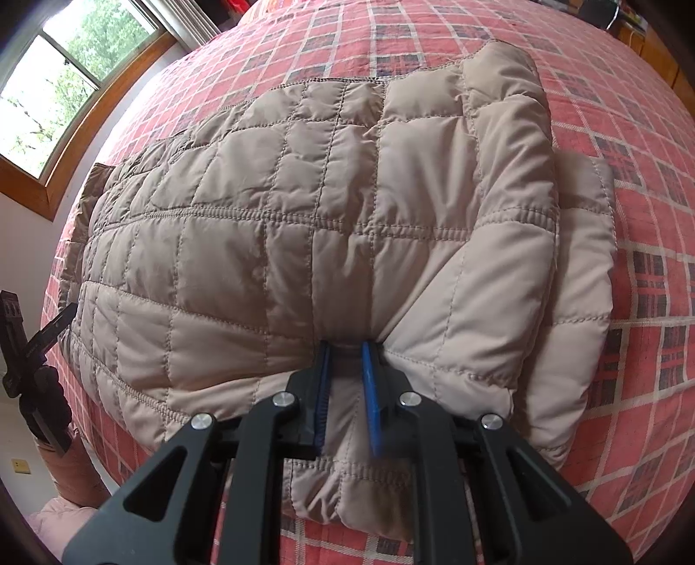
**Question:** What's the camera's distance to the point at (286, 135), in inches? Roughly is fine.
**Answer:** 6 in

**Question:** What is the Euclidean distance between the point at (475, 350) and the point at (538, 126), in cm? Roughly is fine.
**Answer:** 11 cm

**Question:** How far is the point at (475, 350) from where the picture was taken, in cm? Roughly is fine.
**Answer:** 9 cm

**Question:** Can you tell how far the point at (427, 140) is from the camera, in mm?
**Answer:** 120 mm

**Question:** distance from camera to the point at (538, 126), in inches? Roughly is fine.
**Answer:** 4 in

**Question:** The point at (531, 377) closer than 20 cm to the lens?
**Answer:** yep

